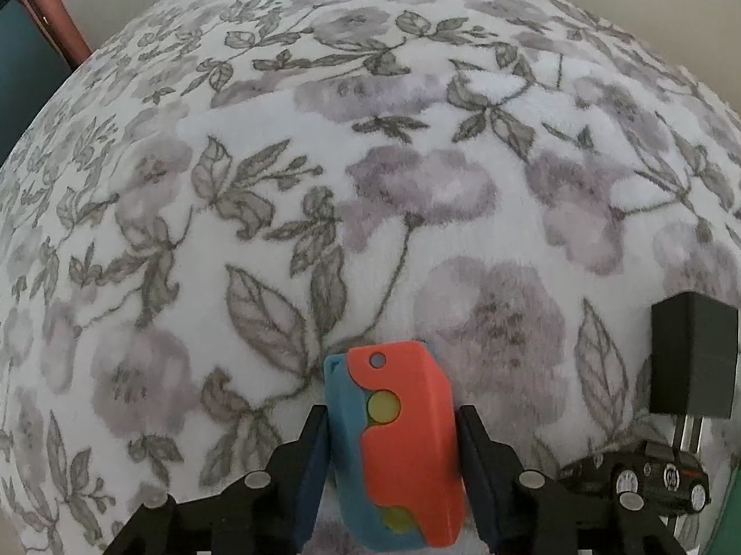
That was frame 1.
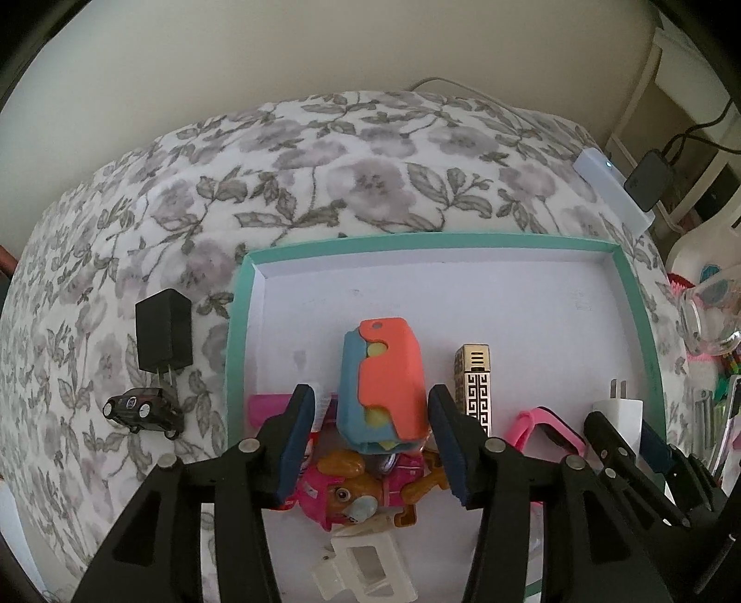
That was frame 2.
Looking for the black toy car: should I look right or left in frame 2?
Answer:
left
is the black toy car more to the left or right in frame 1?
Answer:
right
